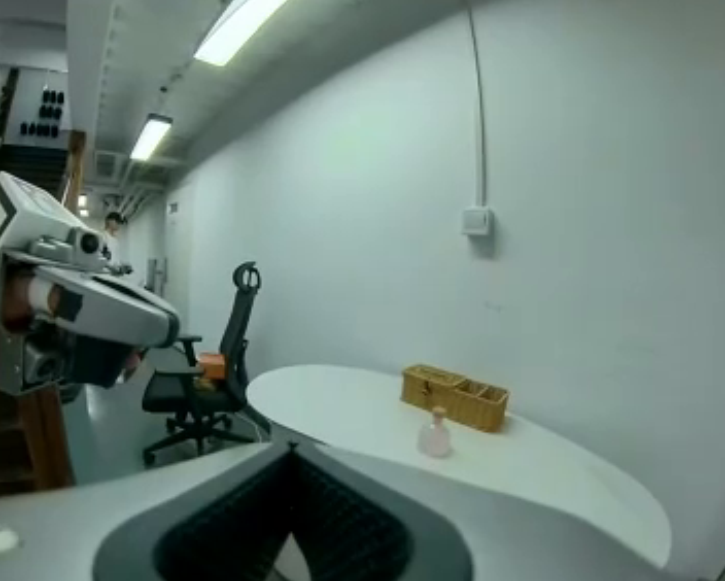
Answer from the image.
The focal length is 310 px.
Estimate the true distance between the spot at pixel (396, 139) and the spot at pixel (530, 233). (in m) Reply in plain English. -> 0.69 m
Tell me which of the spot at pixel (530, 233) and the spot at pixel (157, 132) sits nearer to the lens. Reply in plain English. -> It looks like the spot at pixel (530, 233) is nearer.
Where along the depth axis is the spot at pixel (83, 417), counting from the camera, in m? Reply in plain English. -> It's roughly 1.63 m from the lens.
